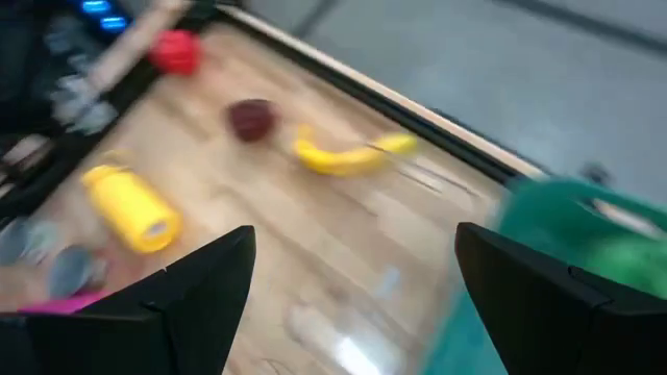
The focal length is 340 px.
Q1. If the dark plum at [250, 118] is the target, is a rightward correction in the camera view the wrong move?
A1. yes

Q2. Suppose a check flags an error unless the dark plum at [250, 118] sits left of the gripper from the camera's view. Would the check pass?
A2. yes

